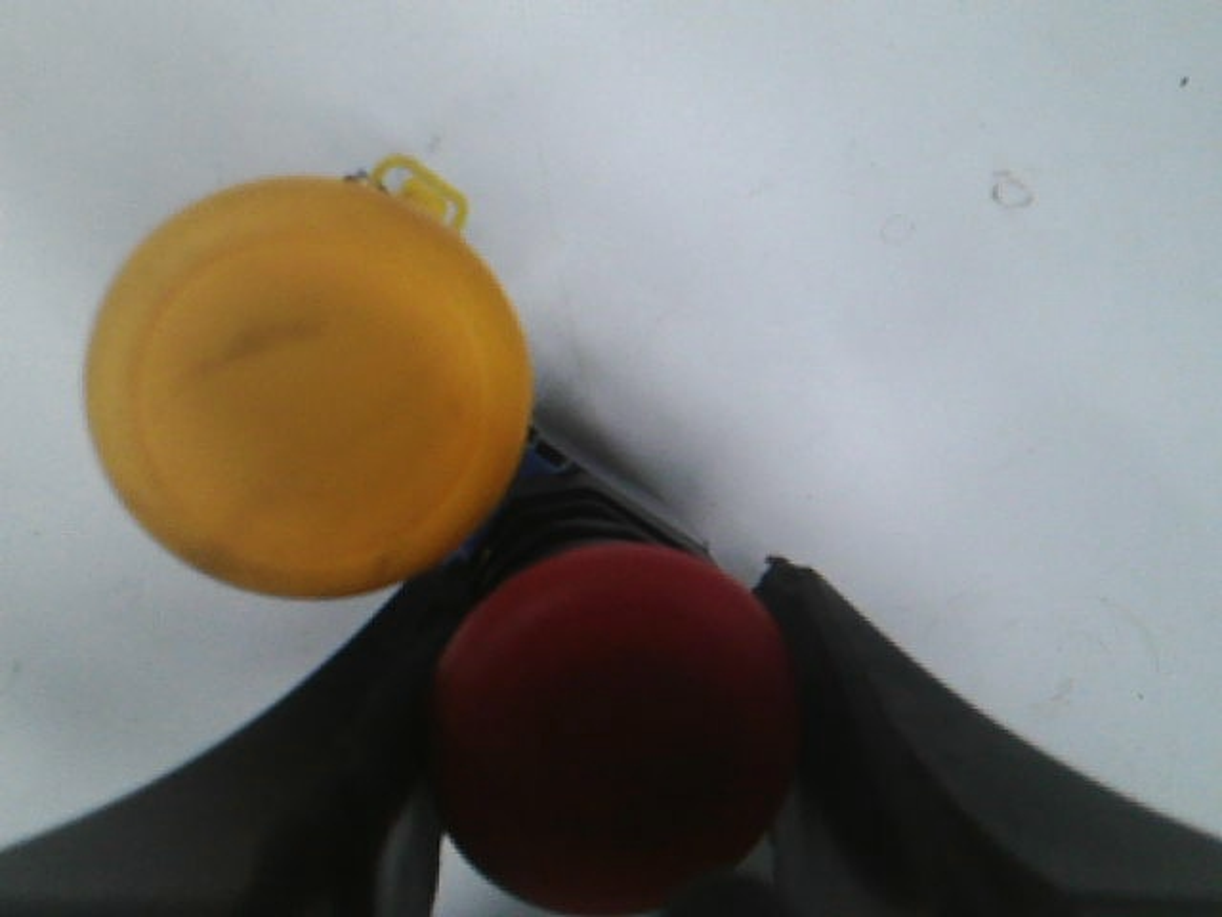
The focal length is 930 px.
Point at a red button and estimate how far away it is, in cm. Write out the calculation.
Pixel: (615, 723)
Edges: (436, 729), (795, 729)
Size in the image = 795 − 436 = 359 px
True size ≈ 3.8 cm
Depth = focal length × true size / size in the image = 930 × 3.8 / 359 = 9.8 cm
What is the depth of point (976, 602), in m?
0.193
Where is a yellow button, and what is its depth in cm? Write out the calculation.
Pixel: (308, 383)
Edges: (105, 473), (508, 300)
Size in the image = √((508 − 105)² + (473 − 300)²) = 439 px
True size ≈ 3.8 cm
Depth = focal length × true size / size in the image = 930 × 3.8 / 439 = 8.1 cm
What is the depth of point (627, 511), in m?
0.155
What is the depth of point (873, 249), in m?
0.172
